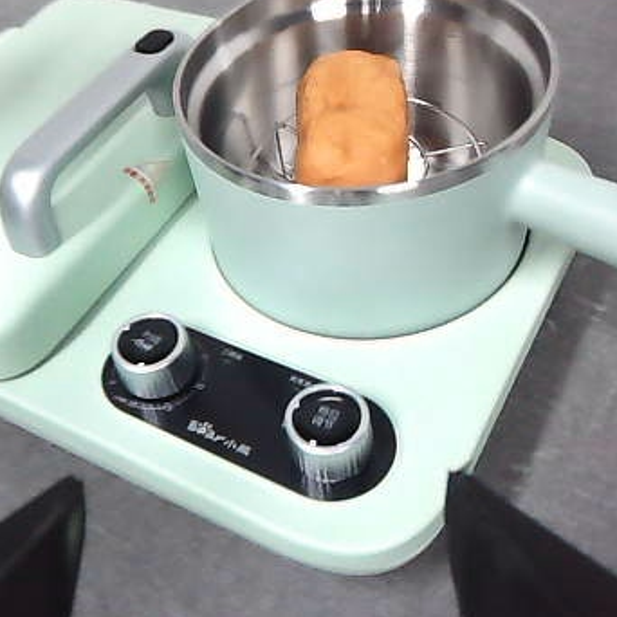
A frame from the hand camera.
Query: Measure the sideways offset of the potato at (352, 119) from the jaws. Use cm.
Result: right by 3.6
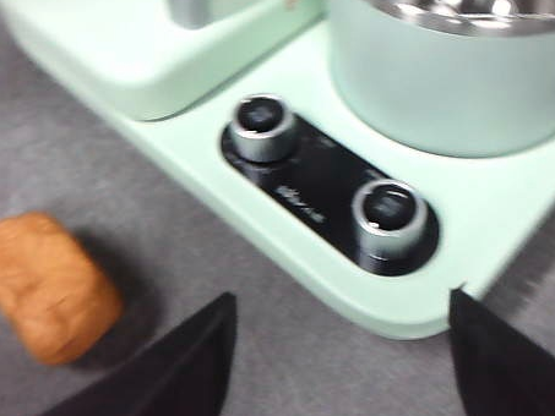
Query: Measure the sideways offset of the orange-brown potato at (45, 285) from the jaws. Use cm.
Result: left by 13.8
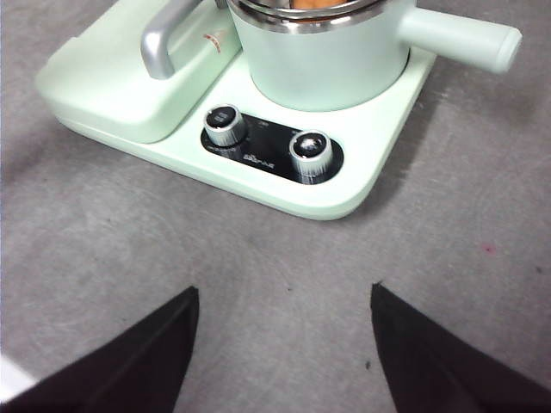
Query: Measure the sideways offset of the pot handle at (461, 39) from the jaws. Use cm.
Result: right by 12.7
